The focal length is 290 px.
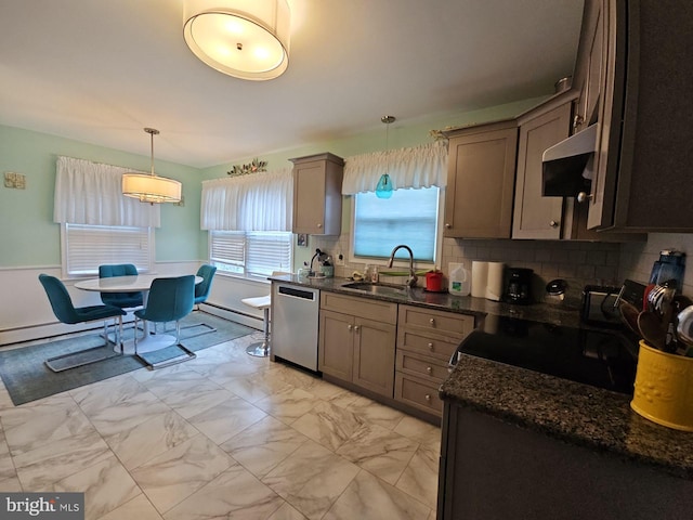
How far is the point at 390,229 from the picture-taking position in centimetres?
302

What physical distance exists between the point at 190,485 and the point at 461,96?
3.14 meters

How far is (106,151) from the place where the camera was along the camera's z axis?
156 inches

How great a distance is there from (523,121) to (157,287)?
3.45 metres

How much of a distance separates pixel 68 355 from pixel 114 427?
1.73 meters

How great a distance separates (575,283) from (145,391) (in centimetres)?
350

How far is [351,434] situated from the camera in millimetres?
2021

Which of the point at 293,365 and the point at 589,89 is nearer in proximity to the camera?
the point at 589,89

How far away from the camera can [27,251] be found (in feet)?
11.3

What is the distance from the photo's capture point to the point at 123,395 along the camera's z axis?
94.1 inches

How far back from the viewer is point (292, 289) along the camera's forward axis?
291 cm

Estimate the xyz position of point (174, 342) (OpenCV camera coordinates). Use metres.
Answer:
(-2.07, 1.00, 3.53)

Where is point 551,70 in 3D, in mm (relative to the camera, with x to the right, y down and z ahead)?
(1360, -1252, 1936)

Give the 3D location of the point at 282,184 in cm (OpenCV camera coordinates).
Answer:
(-84, -98, 379)

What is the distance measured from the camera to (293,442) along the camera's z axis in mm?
1922

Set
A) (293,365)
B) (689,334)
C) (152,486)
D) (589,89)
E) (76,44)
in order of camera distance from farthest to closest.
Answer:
(293,365), (76,44), (152,486), (589,89), (689,334)

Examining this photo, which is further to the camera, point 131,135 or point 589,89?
point 131,135

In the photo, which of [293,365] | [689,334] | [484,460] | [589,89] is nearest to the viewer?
[689,334]

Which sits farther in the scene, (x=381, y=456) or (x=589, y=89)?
(x=381, y=456)

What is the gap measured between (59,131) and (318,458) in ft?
14.8

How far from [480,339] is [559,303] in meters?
1.27

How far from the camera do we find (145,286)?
3090 millimetres

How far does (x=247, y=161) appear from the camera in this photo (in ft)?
14.2
